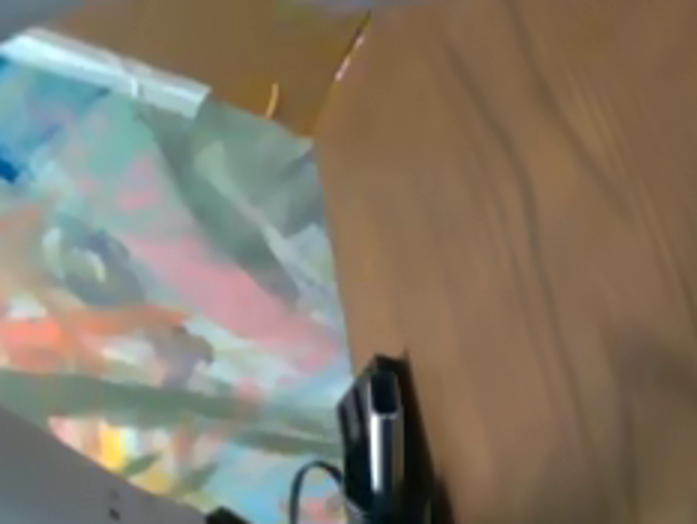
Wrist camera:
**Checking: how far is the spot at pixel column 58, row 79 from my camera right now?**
90.1 centimetres

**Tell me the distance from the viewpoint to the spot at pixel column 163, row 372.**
117.3 centimetres

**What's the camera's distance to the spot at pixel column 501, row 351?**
55.2 centimetres

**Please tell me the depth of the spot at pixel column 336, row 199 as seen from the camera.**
83.9 centimetres

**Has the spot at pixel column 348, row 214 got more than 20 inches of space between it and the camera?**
Yep

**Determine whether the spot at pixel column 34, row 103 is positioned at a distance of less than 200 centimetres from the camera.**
Yep

